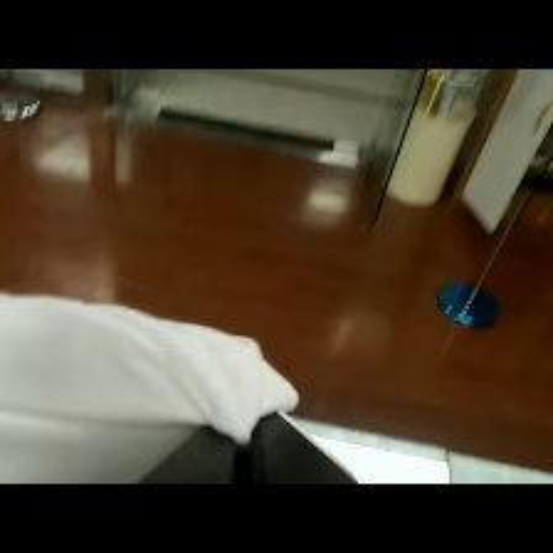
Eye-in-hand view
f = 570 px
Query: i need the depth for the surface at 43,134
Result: About 2246 millimeters.
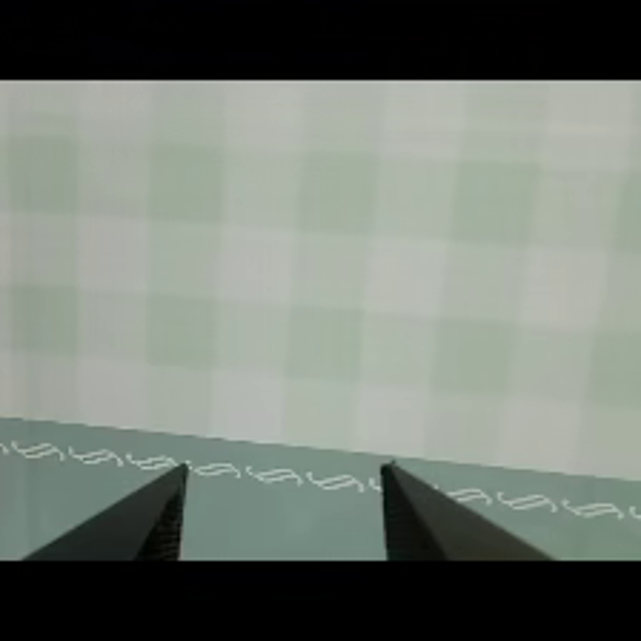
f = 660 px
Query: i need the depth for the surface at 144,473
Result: About 386 millimeters.
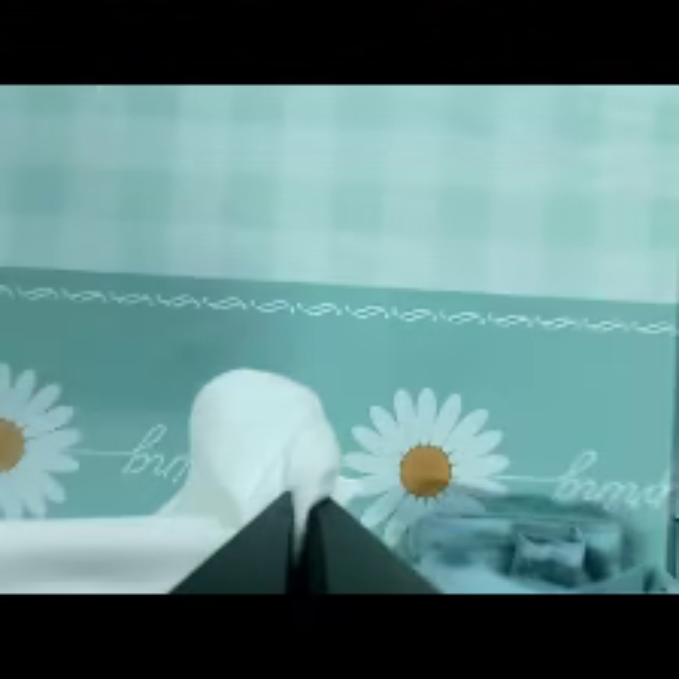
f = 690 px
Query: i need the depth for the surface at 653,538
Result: About 496 millimeters.
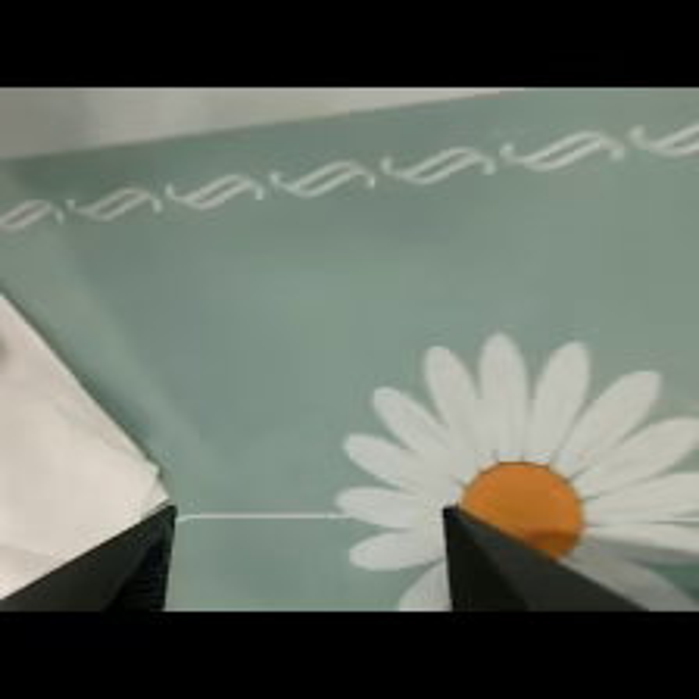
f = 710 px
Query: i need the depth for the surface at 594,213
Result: About 209 millimeters.
